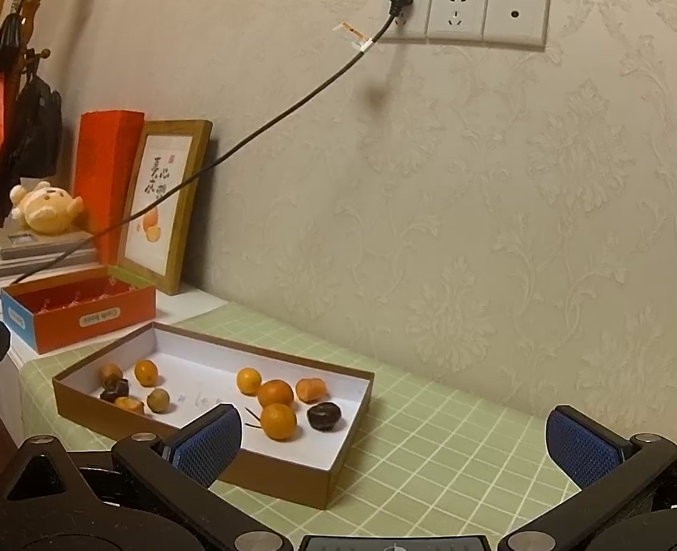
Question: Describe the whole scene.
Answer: A shallow brown box with a white inside sits on a green checked tablecloth, holding round orange, brownish and dark items in two groups. Behind it are a smaller red and blue box, a wooden picture frame, a tall red object and a plush toy, with a black cable running up to a wall outlet. Two gripper jaws with blue pads show at the bottom of the view.

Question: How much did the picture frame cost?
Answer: I can't tell its price from the photo.

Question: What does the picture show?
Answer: A gripper's two jaws reach toward a table with a shallow box holding small orange, brownish and dark fruit-like items.

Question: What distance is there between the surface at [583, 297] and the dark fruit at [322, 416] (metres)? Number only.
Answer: 0.360

